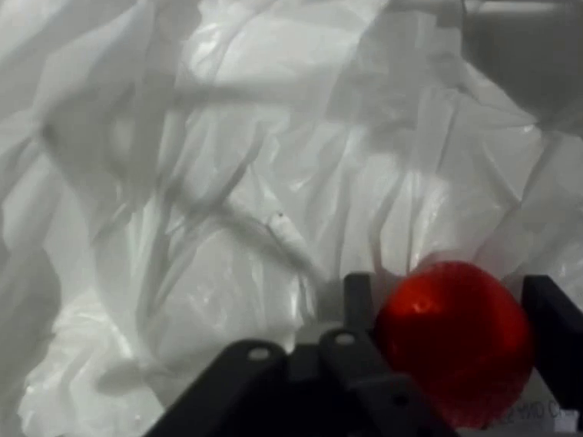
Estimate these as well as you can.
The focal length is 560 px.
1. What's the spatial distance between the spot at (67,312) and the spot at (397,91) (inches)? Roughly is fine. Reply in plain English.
A string stretched from the spot at (67,312) to the spot at (397,91) would measure 5in.
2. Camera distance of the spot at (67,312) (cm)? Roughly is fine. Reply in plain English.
The camera sees the spot at (67,312) at a depth of 18cm.
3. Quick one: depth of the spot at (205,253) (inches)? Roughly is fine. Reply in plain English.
The spot at (205,253) sits 7in from the camera.
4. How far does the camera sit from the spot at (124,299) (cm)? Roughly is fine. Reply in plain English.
From the viewpoint of this photo, the spot at (124,299) is 17cm away.
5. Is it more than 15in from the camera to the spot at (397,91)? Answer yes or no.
No.
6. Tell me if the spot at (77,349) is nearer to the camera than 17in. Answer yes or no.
Yes.
